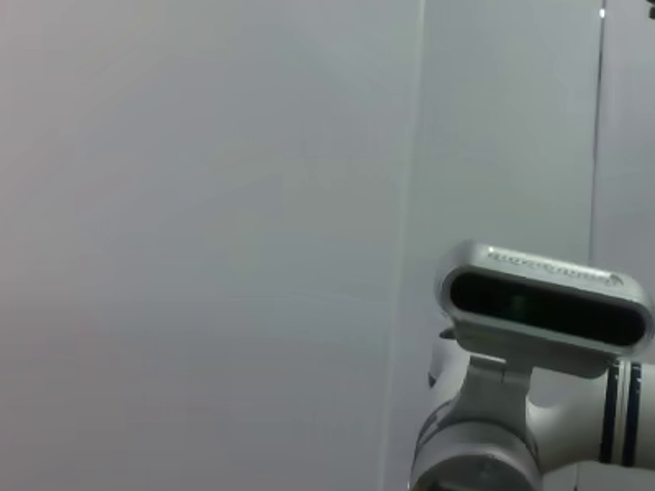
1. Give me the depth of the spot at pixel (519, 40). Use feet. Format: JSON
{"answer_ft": 5.2}
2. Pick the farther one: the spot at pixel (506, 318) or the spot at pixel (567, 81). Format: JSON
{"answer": "spot at pixel (567, 81)"}
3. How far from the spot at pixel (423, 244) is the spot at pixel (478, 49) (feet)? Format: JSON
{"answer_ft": 1.1}
